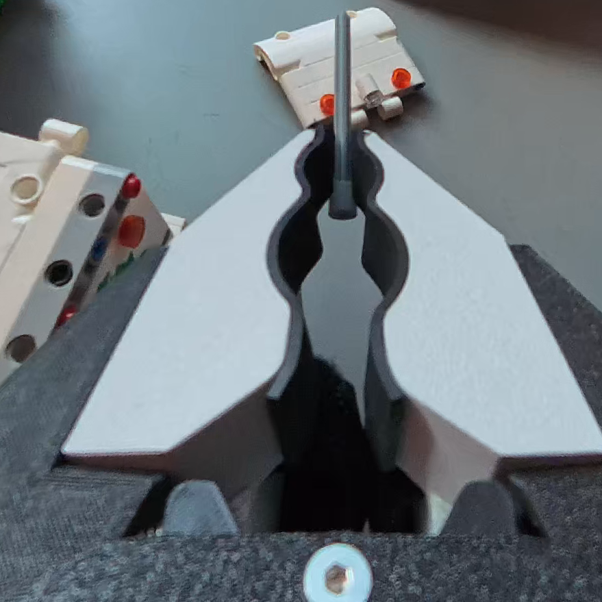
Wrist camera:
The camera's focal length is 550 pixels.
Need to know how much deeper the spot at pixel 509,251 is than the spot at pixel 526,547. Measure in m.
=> Around 0.037 meters
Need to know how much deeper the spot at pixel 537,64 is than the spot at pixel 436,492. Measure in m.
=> Around 0.145 meters
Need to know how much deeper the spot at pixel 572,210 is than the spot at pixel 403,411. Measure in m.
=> Around 0.125 meters
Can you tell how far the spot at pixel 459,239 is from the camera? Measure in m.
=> Around 0.096 meters
